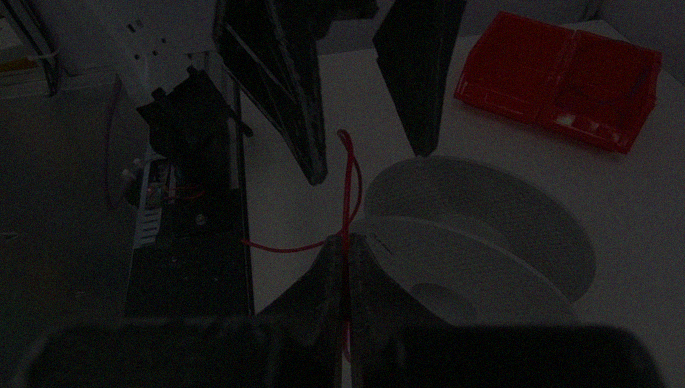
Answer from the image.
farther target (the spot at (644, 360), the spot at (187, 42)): the spot at (187, 42)
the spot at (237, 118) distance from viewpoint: 61.3 centimeters
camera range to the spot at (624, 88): 62.3 centimeters
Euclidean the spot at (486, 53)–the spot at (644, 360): 68.6 centimeters
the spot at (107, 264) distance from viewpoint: 48.6 centimeters
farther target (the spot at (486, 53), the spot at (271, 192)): the spot at (486, 53)
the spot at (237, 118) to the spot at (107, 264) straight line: 25.9 centimeters
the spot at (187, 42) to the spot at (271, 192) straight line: 38.9 centimeters
